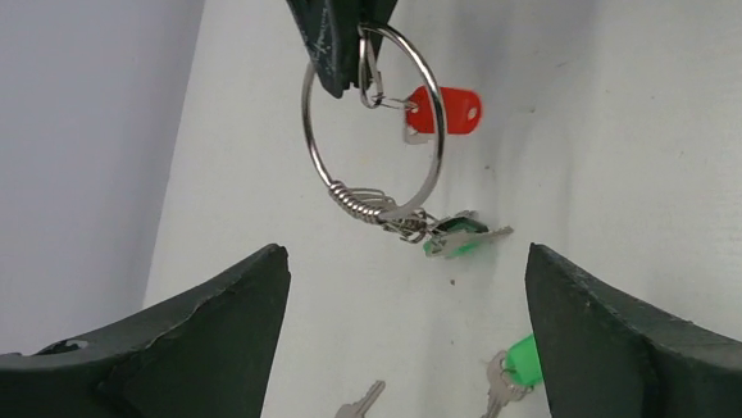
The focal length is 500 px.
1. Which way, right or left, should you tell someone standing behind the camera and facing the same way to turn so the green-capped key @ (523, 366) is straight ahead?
right
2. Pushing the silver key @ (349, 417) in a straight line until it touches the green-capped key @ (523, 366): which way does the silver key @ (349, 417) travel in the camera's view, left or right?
right
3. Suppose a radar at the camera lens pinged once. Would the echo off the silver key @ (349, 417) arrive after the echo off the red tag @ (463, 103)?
yes
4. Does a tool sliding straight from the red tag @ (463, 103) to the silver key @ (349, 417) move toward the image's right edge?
no
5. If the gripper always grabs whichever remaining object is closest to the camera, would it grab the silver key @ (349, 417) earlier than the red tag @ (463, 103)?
no
